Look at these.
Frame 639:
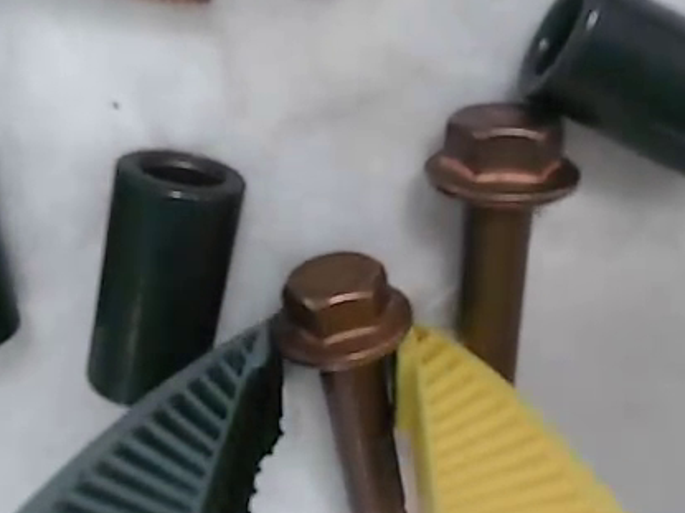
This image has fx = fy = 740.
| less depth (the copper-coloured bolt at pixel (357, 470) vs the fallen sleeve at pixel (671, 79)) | the fallen sleeve |
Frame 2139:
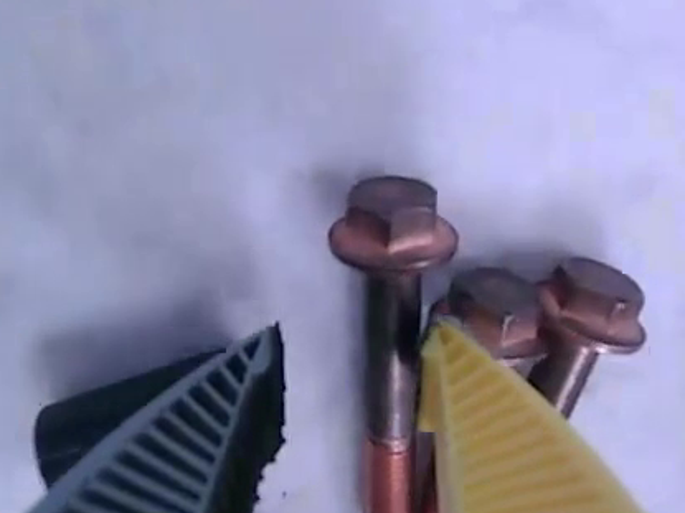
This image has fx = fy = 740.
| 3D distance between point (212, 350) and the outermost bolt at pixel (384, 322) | 3.4 cm |
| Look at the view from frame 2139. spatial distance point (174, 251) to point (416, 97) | 5.2 cm |
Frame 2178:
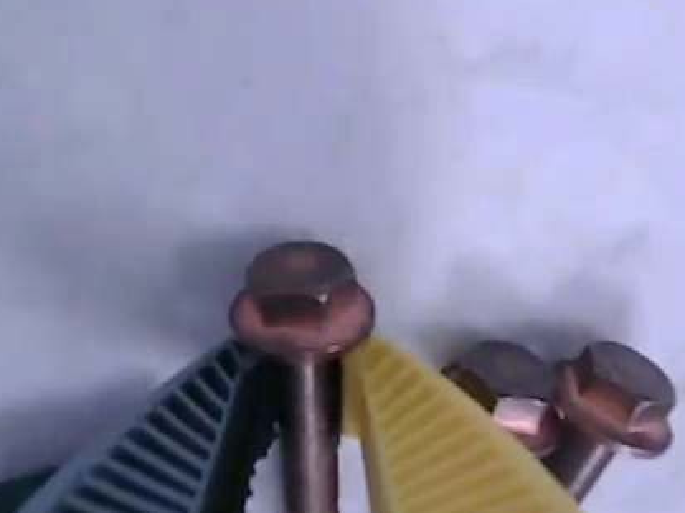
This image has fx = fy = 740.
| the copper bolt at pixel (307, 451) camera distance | 11.9 cm |
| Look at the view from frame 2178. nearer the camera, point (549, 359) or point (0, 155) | point (0, 155) |
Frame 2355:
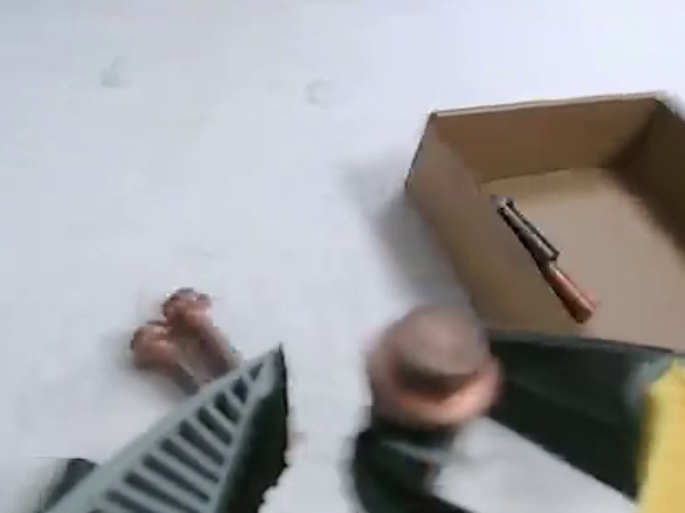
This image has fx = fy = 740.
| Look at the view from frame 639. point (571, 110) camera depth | 10.6 cm |
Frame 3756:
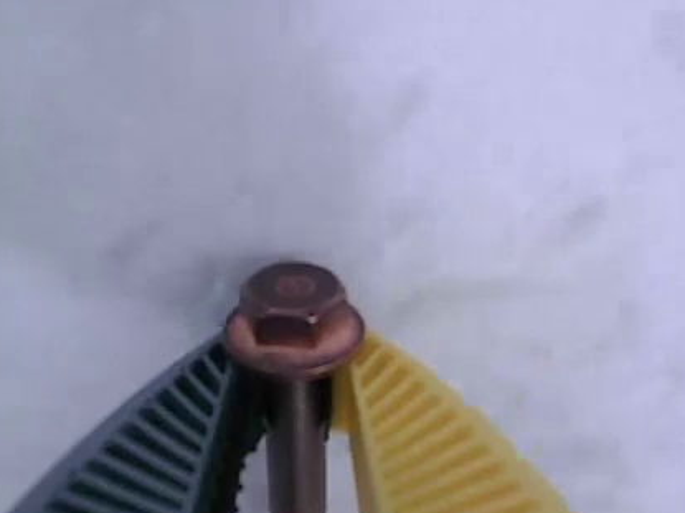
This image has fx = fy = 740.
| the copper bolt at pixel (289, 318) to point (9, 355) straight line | 6.0 cm |
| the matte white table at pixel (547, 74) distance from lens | 11.2 cm |
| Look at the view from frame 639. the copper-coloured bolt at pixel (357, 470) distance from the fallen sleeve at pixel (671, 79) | 7.6 cm |
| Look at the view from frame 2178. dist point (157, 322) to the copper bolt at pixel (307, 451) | 3.1 cm |
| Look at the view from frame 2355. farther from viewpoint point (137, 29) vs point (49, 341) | point (137, 29) |
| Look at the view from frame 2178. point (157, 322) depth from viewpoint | 11.8 cm |
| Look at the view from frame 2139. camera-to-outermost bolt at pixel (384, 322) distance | 13.6 cm |
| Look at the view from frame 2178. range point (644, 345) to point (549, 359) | 1.7 cm |
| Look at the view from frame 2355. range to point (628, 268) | 45.0 cm |
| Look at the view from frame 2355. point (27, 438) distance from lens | 27.9 cm |
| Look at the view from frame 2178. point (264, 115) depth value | 10.6 cm |
